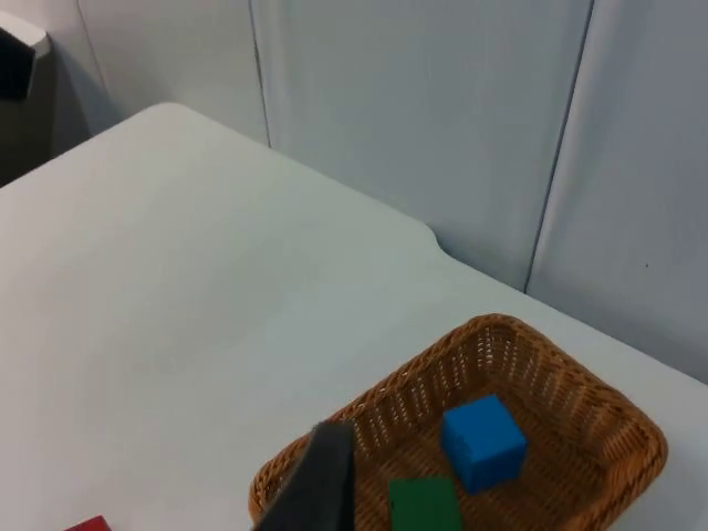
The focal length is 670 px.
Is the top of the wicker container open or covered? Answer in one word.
Open
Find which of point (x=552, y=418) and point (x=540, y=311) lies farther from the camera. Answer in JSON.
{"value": "point (x=540, y=311)"}
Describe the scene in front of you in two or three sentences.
A brown wicker basket sits on a white table, with a blue block and a green block inside it. Part of a red object shows at the bottom left, and a dark gripper finger reaches in front of the basket. Pale grey panels stand behind the table.
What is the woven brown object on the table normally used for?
Holding or carrying things
